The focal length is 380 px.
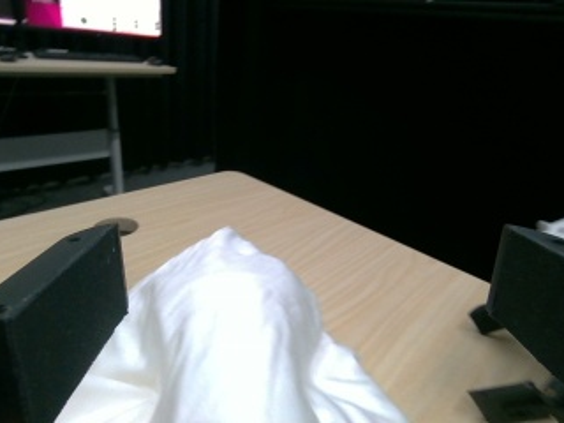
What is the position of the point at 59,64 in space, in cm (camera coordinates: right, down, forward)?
(-85.6, -56.5, 143.8)

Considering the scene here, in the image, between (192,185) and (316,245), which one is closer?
(316,245)

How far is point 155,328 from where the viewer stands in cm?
21.2

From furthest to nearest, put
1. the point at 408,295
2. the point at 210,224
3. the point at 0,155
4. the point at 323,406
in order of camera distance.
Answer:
1. the point at 0,155
2. the point at 210,224
3. the point at 408,295
4. the point at 323,406

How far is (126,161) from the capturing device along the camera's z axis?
2.421 metres

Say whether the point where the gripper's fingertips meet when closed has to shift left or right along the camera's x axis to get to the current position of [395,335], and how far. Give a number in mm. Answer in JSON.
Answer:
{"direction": "right", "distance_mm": 89}

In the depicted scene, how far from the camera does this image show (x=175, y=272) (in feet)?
0.798

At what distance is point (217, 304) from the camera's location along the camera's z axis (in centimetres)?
20.8

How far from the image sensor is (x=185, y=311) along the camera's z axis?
207mm

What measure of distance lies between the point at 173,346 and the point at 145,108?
2444 mm

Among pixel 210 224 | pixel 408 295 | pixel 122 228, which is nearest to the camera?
pixel 408 295

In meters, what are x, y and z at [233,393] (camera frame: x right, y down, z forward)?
(-0.022, 0.081, 0.168)

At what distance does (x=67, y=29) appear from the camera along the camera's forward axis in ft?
5.543

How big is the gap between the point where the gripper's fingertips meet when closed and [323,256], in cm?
32.0

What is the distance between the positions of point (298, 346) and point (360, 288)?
17.8 centimetres

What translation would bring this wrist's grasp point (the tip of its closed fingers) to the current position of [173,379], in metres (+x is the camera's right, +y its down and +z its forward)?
(-0.058, 0.071, 0.063)

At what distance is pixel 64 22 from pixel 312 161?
49.84 inches

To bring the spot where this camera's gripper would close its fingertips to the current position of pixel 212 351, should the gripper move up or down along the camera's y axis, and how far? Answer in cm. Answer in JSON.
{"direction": "down", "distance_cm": 6.0}

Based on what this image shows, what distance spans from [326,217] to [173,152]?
2.313 m

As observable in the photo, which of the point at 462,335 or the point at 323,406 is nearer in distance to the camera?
the point at 323,406

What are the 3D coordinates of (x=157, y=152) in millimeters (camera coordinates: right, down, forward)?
(-839, -398, 2557)

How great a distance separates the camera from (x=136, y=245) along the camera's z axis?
0.405m

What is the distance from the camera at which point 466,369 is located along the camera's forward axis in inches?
11.82

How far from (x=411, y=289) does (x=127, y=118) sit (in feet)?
7.600

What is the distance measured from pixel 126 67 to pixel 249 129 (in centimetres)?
57.0

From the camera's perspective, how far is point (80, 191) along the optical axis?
2181 millimetres

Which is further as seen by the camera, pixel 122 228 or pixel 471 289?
pixel 122 228
